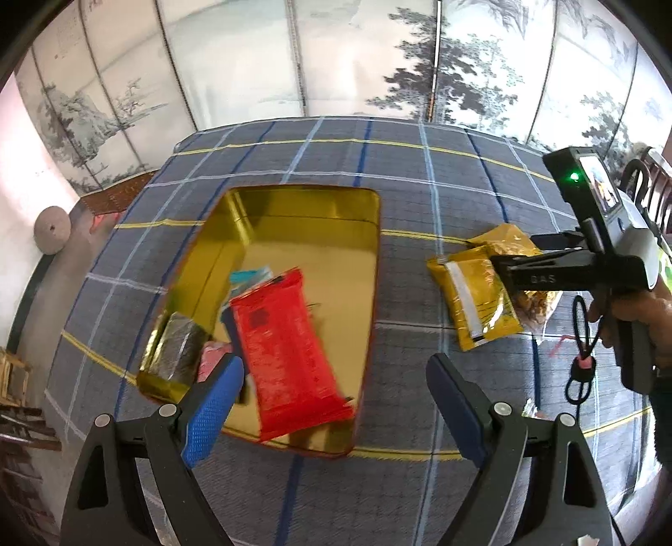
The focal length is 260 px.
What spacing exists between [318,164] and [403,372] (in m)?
0.314

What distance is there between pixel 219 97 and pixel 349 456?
1184 mm

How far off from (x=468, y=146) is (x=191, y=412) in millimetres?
533

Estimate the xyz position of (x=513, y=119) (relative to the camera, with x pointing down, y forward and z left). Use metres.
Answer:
(-0.682, 0.707, -0.732)

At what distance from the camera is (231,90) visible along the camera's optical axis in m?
0.756

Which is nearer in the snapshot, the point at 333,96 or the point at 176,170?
the point at 176,170

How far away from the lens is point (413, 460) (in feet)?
0.520

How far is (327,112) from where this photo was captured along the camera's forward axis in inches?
34.03

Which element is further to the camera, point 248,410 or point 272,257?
point 272,257

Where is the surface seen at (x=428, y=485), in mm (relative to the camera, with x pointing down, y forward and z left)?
(154, 145, -72)

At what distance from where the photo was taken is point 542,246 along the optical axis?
0.227 meters

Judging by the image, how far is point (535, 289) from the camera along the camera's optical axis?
0.162 meters

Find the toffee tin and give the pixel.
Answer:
(374, 269)

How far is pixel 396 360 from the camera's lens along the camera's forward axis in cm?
20.4

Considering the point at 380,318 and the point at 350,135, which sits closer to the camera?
the point at 380,318

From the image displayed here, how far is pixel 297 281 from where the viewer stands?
7.34 inches

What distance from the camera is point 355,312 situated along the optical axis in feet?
0.759

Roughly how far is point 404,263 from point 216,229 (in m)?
0.204
